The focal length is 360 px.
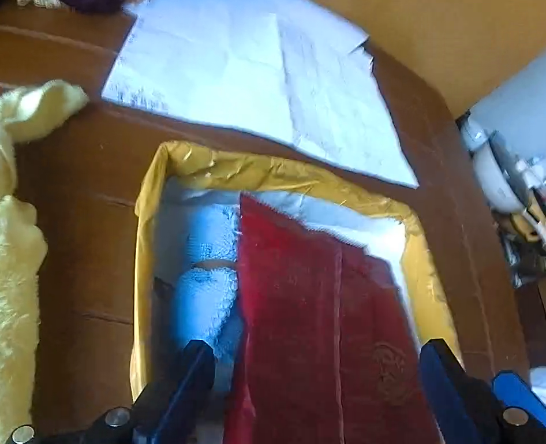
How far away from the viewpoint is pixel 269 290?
0.152 m

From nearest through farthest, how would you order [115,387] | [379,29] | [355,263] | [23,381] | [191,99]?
[23,381] → [115,387] → [355,263] → [191,99] → [379,29]

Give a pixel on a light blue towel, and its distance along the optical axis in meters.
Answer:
[208, 290], 0.143 meters

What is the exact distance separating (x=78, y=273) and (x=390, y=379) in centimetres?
17.4

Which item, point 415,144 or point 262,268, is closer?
point 262,268

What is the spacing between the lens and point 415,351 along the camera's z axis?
8.00 inches

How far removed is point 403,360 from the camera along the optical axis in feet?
0.627

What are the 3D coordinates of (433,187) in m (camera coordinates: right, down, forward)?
(0.179, -0.042, 0.371)

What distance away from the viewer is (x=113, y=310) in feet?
0.515

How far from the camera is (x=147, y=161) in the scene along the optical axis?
0.207 meters

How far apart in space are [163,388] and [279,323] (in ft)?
0.225

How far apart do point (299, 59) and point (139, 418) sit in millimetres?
357

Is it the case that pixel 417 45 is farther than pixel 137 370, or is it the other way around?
pixel 417 45

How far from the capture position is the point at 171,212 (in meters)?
0.161

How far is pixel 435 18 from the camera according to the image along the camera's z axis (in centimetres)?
47.0

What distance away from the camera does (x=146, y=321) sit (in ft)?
0.377

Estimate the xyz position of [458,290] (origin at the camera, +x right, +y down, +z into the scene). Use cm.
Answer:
(17.7, 6.4, 30.4)

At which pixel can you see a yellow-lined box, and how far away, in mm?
(144, 243), 127 mm

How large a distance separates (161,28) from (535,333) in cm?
258.6
